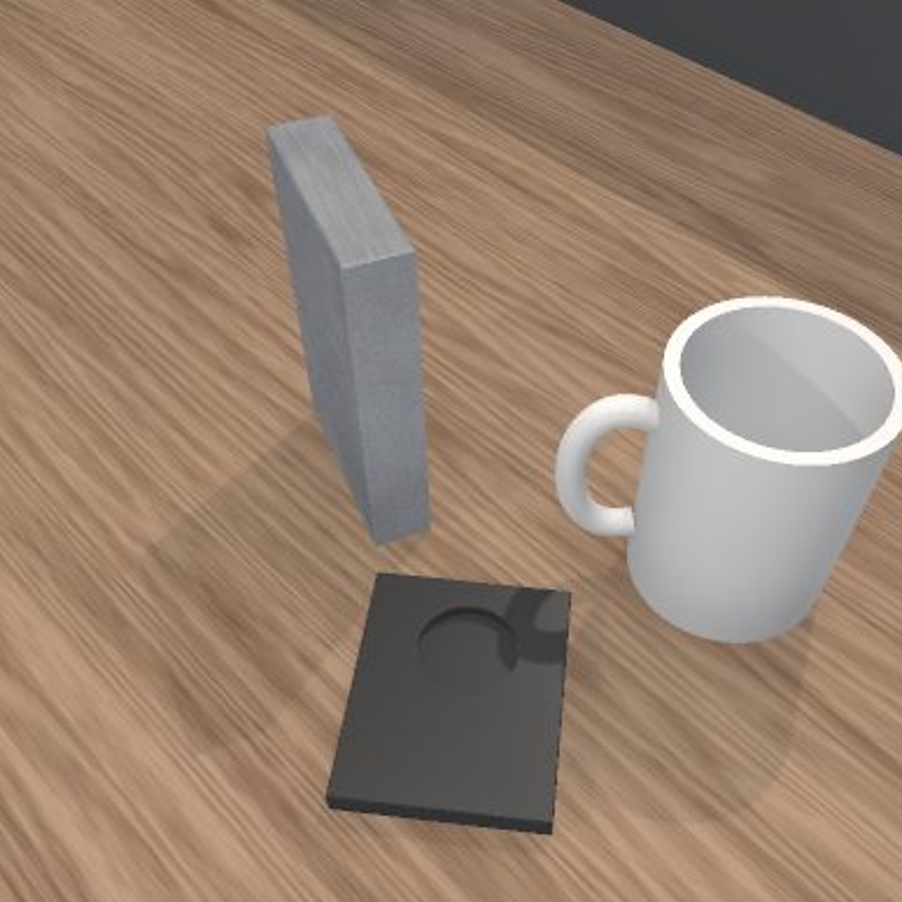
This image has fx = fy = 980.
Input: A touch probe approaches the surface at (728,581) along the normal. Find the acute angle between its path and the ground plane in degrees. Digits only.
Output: 1
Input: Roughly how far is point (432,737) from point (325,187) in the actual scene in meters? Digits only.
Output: 0.165
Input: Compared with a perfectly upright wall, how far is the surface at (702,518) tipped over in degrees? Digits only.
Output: 0
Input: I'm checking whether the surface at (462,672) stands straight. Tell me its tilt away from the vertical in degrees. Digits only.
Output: 90
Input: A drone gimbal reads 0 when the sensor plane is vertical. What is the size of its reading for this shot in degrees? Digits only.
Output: 47
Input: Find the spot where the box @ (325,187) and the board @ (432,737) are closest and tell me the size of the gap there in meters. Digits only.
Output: 0.017
